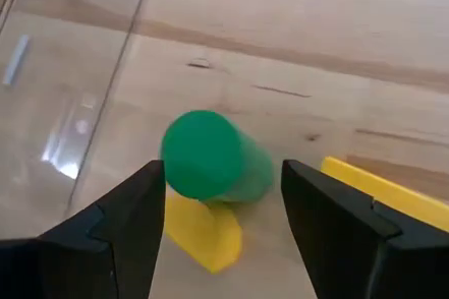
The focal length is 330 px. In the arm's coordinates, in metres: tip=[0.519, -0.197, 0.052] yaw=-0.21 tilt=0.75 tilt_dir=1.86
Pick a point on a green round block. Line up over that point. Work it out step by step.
Green round block: pixel (216, 157)
Where the gripper would land: (227, 172)
Offset right in the picture ≈ -0.002 m
Offset up in the picture ≈ 0.005 m
Picture right, in the arm's axes = (cos(yaw), sin(yaw)) = (cos(-0.21), sin(-0.21)) = (0.978, -0.208)
Picture up, in the arm's axes = (-sin(yaw), cos(yaw)) = (0.208, 0.978)
Move = offset right × picture right + offset up × picture up = -0.002 × (0.978, -0.208) + 0.005 × (0.208, 0.978) = (-0.001, 0.005) m
Goal = tip + move = (0.519, -0.197) + (-0.001, 0.005) = (0.518, -0.192) m
Distance to move = √((-0.001)² + 0.005²) = 0.005 m
Lined up before moving (within 0.02 m)? 0.005 < 0.02, so yes
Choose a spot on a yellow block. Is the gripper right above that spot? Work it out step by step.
Yellow block: pixel (201, 232)
Where the gripper would land: (227, 172)
Offset right in the picture ≈ -0.029 m
Offset up in the picture ≈ -0.022 m
Picture right, in the arm's axes = (cos(yaw), sin(yaw)) = (cos(-0.21), sin(-0.21)) = (0.978, -0.208)
Picture up, in the arm's axes = (-sin(yaw), cos(yaw)) = (0.208, 0.978)
Move = offset right × picture right + offset up × picture up = -0.029 × (0.978, -0.208) + (-0.022) × (0.208, 0.978) = (-0.033, -0.015) m
Goal = tip + move = (0.519, -0.197) + (-0.033, -0.015) = (0.486, -0.212) m
Distance to move = √((-0.033)² + (-0.015)²) = 0.036 m
Lined up (within 0.02 m)? 0.036 ≥ 0.02, so no
